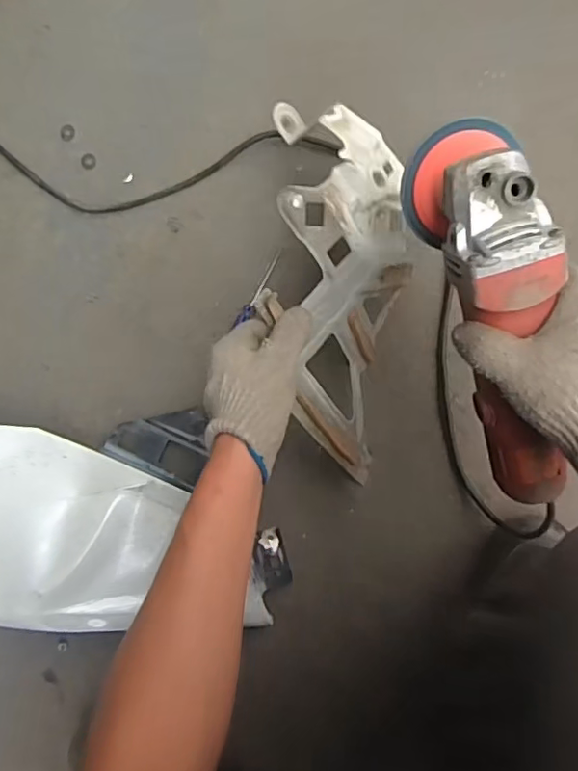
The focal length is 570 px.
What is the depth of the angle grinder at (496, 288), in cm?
40.8
